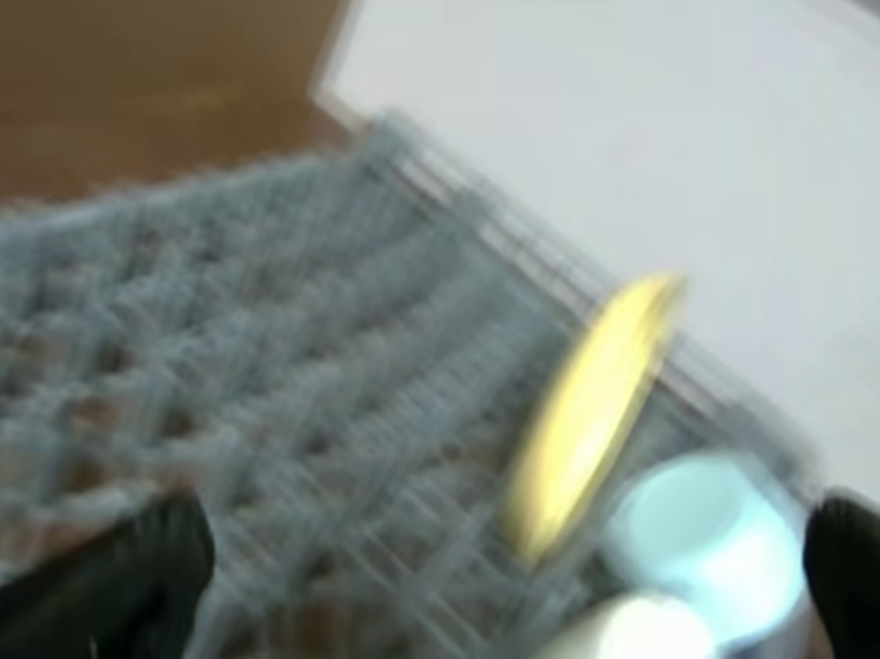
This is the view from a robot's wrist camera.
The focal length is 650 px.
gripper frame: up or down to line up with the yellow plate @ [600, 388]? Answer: down
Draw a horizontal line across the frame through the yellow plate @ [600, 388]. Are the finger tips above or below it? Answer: below
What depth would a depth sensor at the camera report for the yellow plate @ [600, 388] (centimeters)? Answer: 31.0
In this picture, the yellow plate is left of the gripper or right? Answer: right
